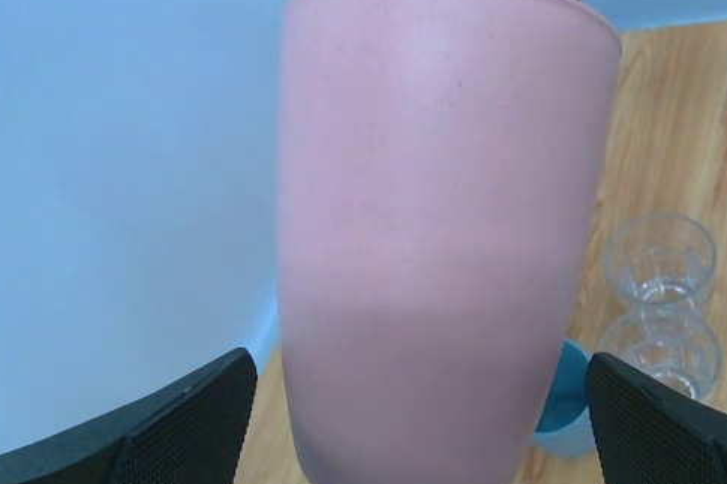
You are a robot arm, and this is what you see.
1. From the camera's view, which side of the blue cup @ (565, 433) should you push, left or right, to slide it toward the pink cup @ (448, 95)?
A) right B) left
A) right
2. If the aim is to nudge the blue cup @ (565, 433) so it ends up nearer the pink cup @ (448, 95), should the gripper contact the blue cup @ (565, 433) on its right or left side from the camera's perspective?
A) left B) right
B) right
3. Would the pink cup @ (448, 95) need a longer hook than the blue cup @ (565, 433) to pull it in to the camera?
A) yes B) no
B) no
